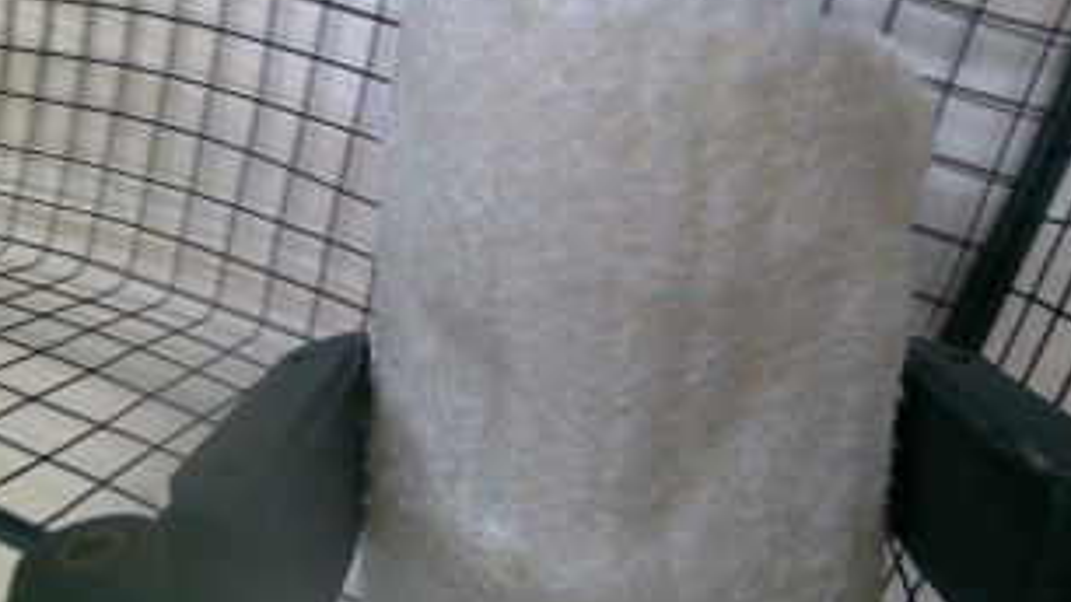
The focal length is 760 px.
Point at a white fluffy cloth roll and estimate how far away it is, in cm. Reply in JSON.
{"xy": [635, 376], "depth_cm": 6.7}
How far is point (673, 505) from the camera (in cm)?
7.0
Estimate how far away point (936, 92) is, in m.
0.143
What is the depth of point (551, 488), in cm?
7.0
